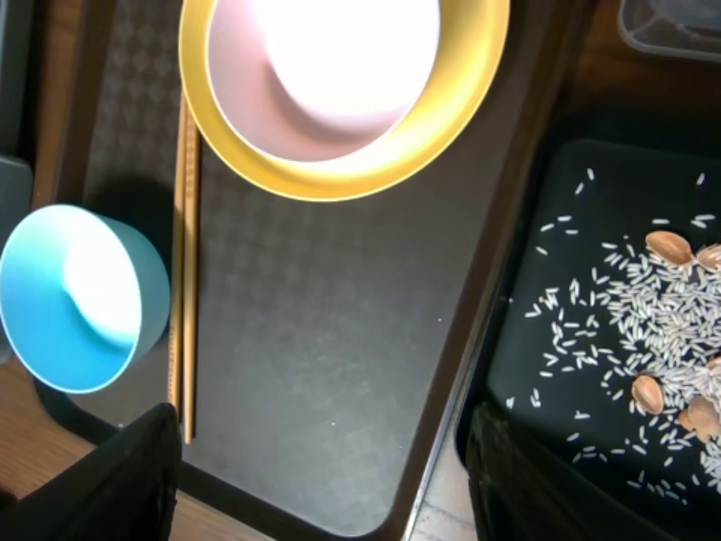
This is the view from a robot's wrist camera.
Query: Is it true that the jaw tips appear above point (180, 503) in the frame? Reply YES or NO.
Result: YES.
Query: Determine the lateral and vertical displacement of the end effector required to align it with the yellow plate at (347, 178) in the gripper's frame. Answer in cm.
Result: You'd go 1.5 centimetres to the right and 0.5 centimetres up.
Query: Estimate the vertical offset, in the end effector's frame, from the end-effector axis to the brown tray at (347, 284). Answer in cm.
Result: The up/down offset of the brown tray at (347, 284) from the tool axis, in gripper coordinates, is 5.8 centimetres down.
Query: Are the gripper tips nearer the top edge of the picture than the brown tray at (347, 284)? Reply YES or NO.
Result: NO.
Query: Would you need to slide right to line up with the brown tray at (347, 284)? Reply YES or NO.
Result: YES
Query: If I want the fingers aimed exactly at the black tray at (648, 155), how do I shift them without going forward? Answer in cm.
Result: Jog 15.8 centimetres to the right and 2.4 centimetres up.
